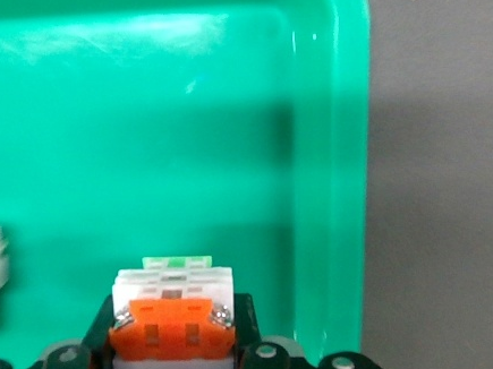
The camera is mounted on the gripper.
30 millimeters wide hole, the orange block @ column 170, row 328 pass or not
(a) No
(b) Yes
(b) Yes

What's the span of the orange block @ column 170, row 328 along its longest direction?
(a) 23 millimeters
(b) 37 millimeters
(c) 61 millimeters
(d) 100 millimeters
(b) 37 millimeters

